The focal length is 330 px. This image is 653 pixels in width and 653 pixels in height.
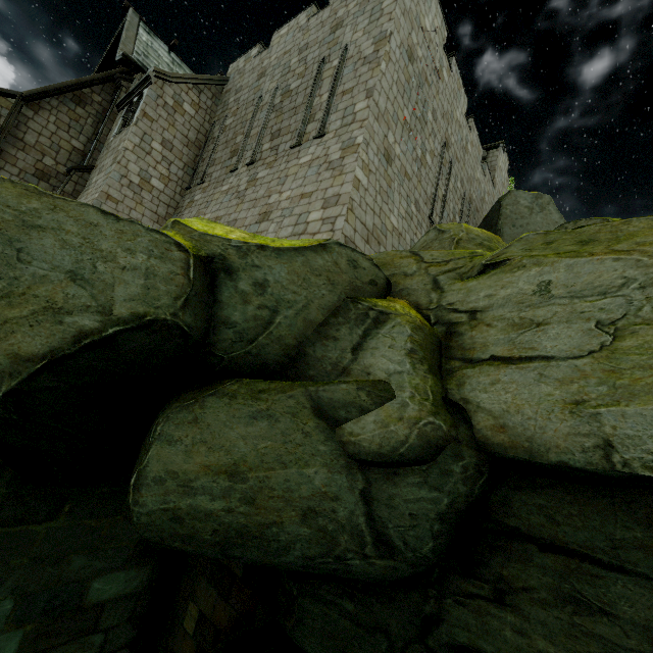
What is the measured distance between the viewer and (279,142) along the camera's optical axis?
36.2 feet

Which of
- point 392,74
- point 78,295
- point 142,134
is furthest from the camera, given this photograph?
point 142,134

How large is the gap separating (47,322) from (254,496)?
2347mm

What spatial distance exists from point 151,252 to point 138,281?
31cm

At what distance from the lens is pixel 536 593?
3.05 metres

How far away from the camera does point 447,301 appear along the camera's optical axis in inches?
170

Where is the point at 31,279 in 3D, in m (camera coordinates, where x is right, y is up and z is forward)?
(-2.49, 0.40, 2.75)

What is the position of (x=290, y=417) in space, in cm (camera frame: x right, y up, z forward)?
(-39, -97, 348)

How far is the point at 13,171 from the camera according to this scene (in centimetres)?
1312

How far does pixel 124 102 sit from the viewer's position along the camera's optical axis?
583 inches

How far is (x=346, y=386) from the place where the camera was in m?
3.56

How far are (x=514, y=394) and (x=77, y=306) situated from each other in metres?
3.95

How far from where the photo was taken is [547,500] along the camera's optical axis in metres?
3.05

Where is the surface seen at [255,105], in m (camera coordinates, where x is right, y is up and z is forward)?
(-2.83, 8.80, 13.01)

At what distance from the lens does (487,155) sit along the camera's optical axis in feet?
67.9

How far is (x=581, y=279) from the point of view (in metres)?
3.14

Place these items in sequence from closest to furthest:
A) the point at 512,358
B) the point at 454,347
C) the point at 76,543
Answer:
the point at 512,358, the point at 454,347, the point at 76,543

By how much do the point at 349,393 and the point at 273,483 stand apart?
116 centimetres

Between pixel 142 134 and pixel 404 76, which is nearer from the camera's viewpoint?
pixel 404 76

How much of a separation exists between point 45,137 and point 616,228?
19.5 metres

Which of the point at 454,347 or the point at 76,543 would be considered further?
the point at 76,543

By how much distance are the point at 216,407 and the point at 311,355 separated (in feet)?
4.01

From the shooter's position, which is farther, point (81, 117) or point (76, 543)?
point (81, 117)
